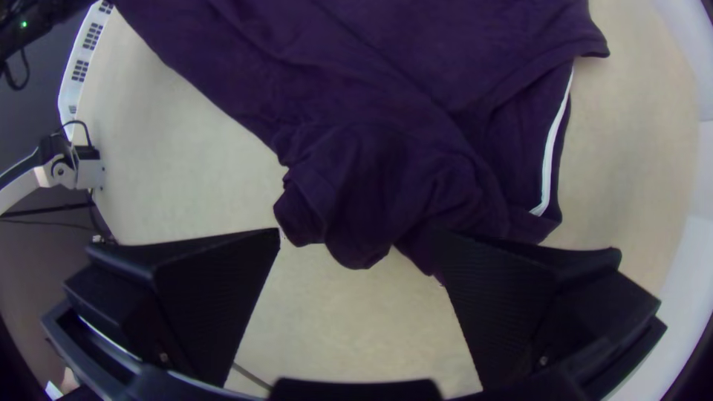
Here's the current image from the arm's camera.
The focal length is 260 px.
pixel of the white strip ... (549, 148)
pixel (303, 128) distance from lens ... 17 cm.
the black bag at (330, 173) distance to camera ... Black bag not found.
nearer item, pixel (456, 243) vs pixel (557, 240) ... Pixel (456, 243).
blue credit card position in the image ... Blue credit card not visible.
